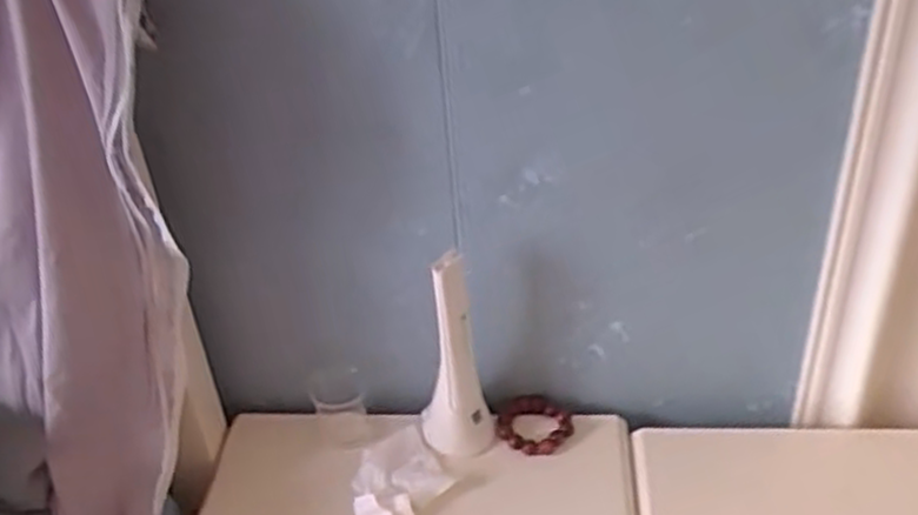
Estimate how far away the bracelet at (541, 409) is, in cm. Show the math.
Edges: (495, 426), (573, 426)
Real span ≈ 9.5 cm
Span in the image = 573 − 495 = 78 px
Focal length ≈ 930 px
Depth = focal length × real span / span in the image = 930 × 9.5 / 78 = 113.3 cm
